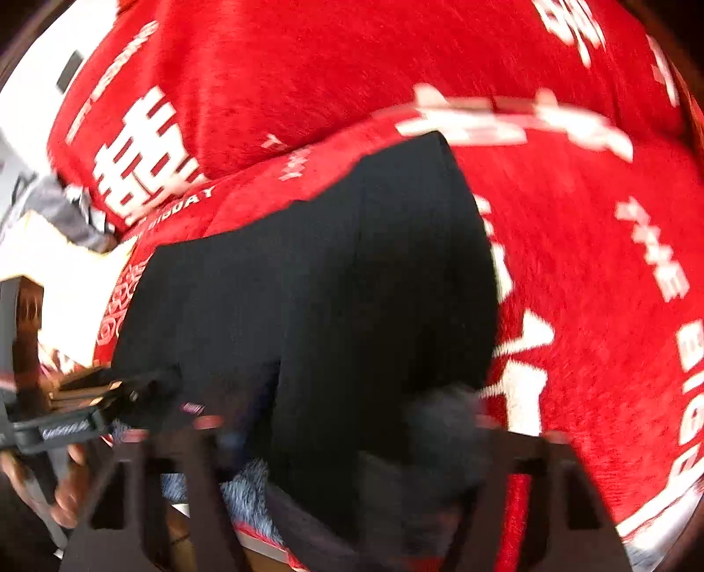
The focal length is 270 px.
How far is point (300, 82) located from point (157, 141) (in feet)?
1.118

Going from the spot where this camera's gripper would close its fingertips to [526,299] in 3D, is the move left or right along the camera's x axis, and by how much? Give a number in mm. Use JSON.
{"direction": "right", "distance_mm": 111}

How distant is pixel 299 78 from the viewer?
28.4 cm

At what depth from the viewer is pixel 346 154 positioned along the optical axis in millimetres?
325

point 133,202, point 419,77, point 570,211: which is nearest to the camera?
point 570,211

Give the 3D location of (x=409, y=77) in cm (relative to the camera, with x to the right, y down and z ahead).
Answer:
(8.6, -30.0, 26.7)

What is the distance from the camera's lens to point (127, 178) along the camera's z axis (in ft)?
1.440

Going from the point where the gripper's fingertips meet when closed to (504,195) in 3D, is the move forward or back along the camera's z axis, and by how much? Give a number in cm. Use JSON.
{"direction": "forward", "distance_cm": 6.2}

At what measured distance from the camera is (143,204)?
510 millimetres

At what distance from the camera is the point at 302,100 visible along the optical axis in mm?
315

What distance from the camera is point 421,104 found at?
30.3cm

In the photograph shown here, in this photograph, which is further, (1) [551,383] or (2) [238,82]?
(2) [238,82]

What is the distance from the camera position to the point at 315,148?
0.380m

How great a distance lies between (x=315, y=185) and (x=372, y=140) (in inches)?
4.42

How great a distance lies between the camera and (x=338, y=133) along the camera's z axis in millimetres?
362

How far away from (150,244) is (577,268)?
63.0 cm

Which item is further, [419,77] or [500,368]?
[419,77]

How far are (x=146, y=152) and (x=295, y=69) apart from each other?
0.382m

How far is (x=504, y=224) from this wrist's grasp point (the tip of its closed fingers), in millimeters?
159

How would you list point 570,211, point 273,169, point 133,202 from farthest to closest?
point 133,202, point 273,169, point 570,211

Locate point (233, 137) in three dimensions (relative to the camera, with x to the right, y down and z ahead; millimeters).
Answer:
(-194, -279, 377)

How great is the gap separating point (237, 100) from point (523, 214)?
426 mm

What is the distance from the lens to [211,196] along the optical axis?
0.442m

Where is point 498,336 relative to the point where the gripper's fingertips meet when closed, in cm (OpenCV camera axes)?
(8.7, -1.5, 1.0)

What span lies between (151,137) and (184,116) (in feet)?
0.337

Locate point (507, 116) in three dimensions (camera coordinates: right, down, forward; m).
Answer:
(0.235, -0.267, 0.275)

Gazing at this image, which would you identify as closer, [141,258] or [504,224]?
[504,224]
